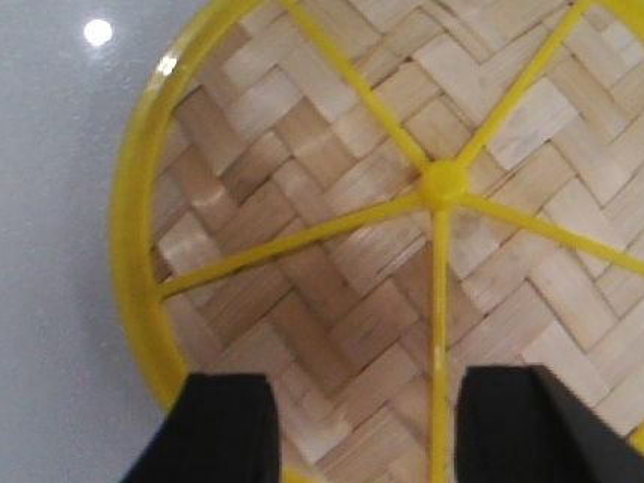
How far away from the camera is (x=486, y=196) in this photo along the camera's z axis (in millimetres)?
231

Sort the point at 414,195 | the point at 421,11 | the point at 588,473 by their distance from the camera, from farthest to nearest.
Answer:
the point at 421,11, the point at 414,195, the point at 588,473

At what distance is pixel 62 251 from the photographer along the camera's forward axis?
0.272 metres

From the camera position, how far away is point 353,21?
0.254m

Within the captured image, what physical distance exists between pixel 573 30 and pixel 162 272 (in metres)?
0.162

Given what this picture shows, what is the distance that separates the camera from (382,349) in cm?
22.9

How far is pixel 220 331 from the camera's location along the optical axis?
0.239 meters

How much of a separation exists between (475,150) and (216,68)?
0.309 ft

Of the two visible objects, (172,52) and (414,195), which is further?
(172,52)

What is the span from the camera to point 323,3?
258 millimetres

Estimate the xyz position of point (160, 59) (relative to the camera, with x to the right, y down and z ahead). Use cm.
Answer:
(-6.1, -6.9, 28.4)

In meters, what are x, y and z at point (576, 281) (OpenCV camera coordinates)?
(0.080, 0.013, 0.231)

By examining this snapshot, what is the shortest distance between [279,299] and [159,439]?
0.138 meters

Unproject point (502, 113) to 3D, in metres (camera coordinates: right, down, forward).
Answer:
(0.059, -0.041, 0.237)

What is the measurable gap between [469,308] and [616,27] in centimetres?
11.5

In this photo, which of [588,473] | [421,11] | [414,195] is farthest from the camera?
[421,11]

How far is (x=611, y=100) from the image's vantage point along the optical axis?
246 millimetres

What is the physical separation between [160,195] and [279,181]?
0.042m

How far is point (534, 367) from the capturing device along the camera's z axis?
11.1 cm

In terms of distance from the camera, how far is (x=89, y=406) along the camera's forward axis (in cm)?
26.2

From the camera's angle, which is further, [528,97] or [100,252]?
[100,252]

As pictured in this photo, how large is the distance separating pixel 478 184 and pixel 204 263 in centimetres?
9.2

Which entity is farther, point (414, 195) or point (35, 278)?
point (35, 278)
